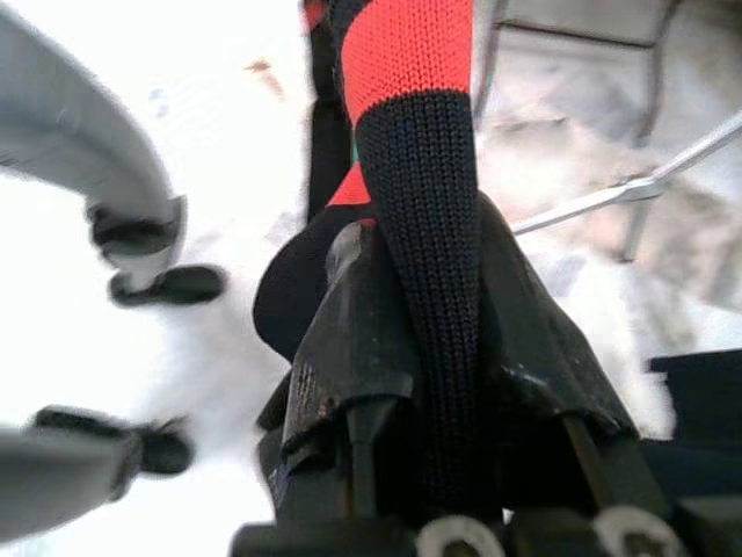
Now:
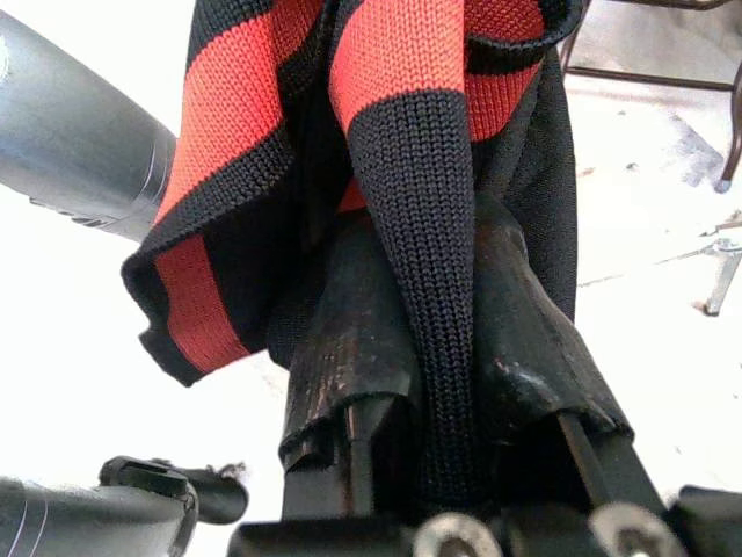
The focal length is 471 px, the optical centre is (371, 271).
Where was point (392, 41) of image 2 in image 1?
moved
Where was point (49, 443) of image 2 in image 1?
out of view
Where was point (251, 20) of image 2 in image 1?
out of view
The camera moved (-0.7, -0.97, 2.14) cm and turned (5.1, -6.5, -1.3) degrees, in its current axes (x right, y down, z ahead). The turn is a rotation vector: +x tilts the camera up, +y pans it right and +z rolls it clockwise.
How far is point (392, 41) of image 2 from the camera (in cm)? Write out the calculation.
In image 1: it moved, so can't triangulate
Estimated depth ≈ 6.0 cm
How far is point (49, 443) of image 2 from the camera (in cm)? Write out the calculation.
In image 1: out of view, so can't triangulate
Estimated depth ≈ 68.1 cm
